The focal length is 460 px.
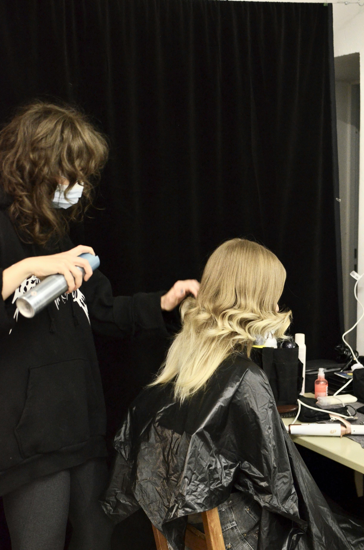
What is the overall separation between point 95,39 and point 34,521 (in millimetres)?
1849

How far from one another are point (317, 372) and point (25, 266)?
141cm

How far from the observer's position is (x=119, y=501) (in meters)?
1.30

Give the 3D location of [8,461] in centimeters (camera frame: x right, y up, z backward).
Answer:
(-41, -44, -108)

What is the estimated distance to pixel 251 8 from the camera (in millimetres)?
2203

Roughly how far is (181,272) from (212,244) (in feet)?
0.67

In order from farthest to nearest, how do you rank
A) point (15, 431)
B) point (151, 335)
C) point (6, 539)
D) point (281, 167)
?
point (281, 167) > point (6, 539) > point (151, 335) > point (15, 431)

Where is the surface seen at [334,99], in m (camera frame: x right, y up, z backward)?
(0.76, 0.88, -2.31)

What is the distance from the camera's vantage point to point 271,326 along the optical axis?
53.9 inches

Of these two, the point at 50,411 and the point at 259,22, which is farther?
the point at 259,22

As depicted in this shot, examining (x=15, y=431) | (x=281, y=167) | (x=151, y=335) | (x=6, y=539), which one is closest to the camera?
(x=15, y=431)

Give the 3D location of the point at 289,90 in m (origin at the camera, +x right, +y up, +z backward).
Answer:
(0.54, 0.92, -2.29)

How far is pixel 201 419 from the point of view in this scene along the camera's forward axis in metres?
1.20

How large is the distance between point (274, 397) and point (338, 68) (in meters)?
1.87

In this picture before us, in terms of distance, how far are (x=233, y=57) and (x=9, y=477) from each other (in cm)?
198

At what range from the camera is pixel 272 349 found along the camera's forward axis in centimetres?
168

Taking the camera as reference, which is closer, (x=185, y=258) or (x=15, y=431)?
(x=15, y=431)

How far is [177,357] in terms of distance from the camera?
4.67ft

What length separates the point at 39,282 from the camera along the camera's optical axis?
1172 mm

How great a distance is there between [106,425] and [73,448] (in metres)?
0.40

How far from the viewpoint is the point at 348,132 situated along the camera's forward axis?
2.69 metres

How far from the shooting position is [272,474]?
118 centimetres
